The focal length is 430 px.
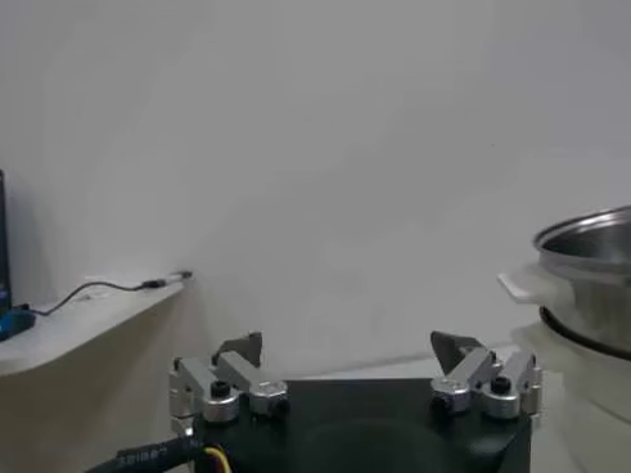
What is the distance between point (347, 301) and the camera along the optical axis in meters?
0.714

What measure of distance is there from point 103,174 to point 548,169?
2.420ft

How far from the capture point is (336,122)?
68.2 cm

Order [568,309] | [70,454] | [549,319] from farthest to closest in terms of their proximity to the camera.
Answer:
[70,454]
[549,319]
[568,309]

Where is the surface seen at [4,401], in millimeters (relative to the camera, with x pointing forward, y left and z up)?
(835, 615, -327)

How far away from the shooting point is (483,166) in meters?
0.656

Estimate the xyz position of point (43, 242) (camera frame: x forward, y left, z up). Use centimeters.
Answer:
(78.3, 50.2, -1.1)

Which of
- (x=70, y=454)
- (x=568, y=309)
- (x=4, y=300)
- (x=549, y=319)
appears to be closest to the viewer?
(x=568, y=309)

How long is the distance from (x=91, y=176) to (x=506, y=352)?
0.758 metres

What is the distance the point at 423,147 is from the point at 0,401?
93.7 centimetres

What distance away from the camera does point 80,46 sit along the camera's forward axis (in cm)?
72.9

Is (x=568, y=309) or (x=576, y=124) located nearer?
(x=568, y=309)

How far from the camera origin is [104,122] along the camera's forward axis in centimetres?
73.8

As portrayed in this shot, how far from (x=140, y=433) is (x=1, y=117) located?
24.87 inches

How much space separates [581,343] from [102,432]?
0.840 m

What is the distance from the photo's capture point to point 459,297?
27.05 inches

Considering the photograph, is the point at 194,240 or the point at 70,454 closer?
the point at 194,240

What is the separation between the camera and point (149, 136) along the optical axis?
2.395ft

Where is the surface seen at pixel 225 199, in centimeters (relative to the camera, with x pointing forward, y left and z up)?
(72.3, 15.2, 6.2)

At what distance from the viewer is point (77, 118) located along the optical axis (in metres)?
0.745

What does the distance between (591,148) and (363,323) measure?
445 mm

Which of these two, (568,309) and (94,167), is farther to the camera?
(94,167)

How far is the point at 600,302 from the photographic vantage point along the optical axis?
305 mm
